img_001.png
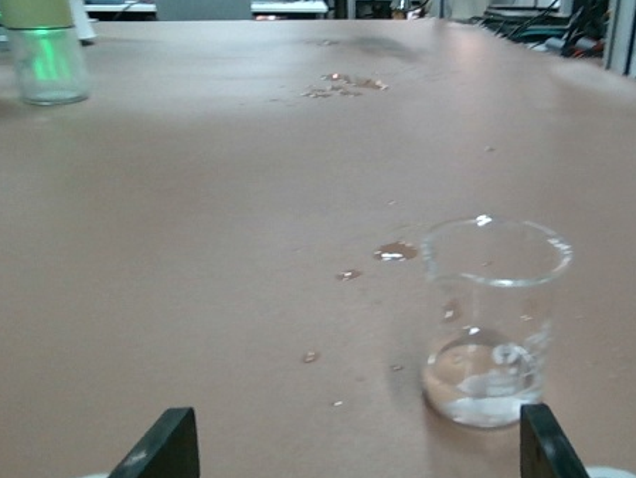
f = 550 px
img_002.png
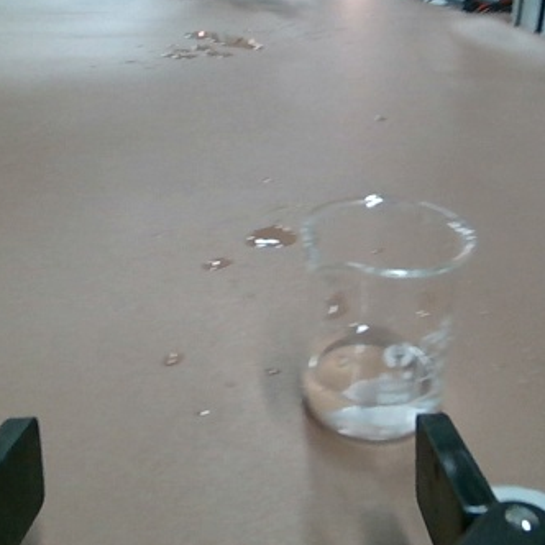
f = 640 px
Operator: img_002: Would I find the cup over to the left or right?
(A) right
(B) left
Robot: A
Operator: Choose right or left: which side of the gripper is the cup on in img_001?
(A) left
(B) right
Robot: B
